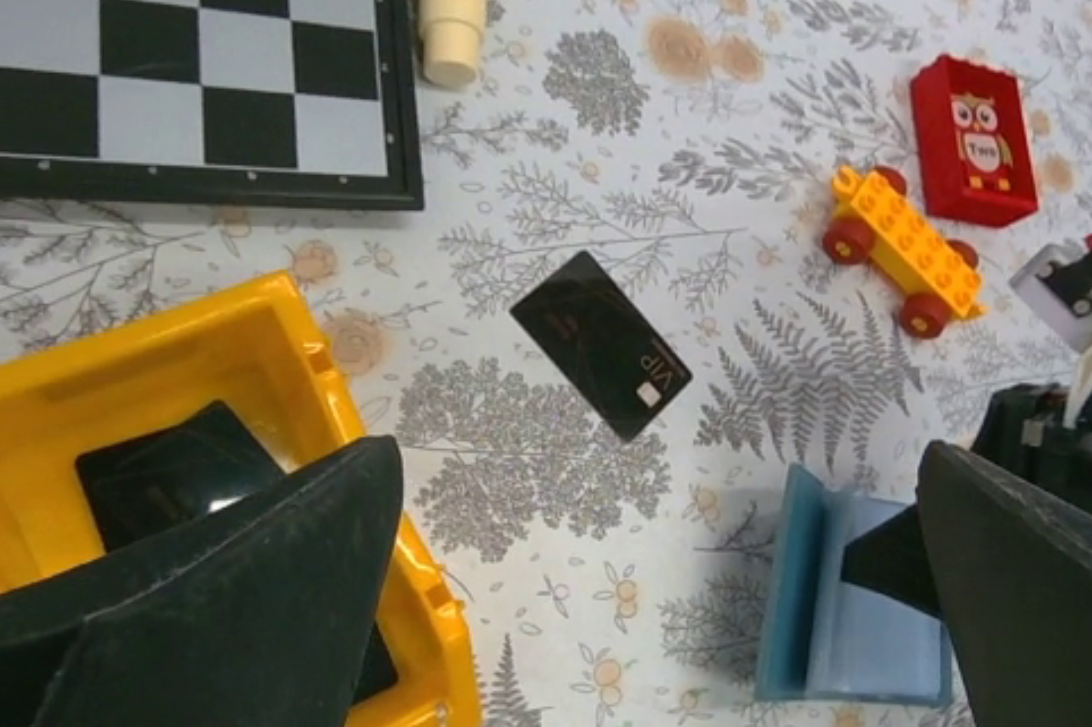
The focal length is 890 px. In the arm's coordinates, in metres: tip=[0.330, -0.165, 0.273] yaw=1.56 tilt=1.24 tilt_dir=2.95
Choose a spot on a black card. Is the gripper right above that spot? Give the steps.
Black card: at (578, 313)
Spot straight below the gripper: (423, 554)
Error right in the image ≈ 0.080 m
Error up in the image ≈ 0.126 m
Image right, in the arm's axes = (cos(yaw), sin(yaw)) = (cos(1.56), sin(1.56)) = (0.011, 1.000)
Image up, in the arm's axes = (-sin(yaw), cos(yaw)) = (-1.000, 0.011)
Move = error right × image right + error up × image up = 0.080 × (0.011, 1.000) + 0.126 × (-1.000, 0.011) = (-0.125, 0.081) m
Target = tip + move = (0.330, -0.165) + (-0.125, 0.081) = (0.205, -0.084) m
Distance to move = √((-0.125)² + 0.081²) = 0.149 m
Lined up (within 0.02 m)? 0.149 ≥ 0.02, so no
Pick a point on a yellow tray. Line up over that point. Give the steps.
Yellow tray: at (245, 347)
Spot straight below the gripper: (423, 554)
Error right in the image ≈ -0.064 m
Error up in the image ≈ 0.076 m
Image right, in the arm's axes = (cos(yaw), sin(yaw)) = (cos(1.56), sin(1.56)) = (0.011, 1.000)
Image up, in the arm's axes = (-sin(yaw), cos(yaw)) = (-1.000, 0.011)
Move = error right × image right + error up × image up = -0.064 × (0.011, 1.000) + 0.076 × (-1.000, 0.011) = (-0.077, -0.063) m
Target = tip + move = (0.330, -0.165) + (-0.077, -0.063) = (0.253, -0.228) m
Distance to move = √((-0.077)² + (-0.063)²) = 0.099 m
Lined up before the move (within 0.02 m)? 0.099 ≥ 0.02, so no
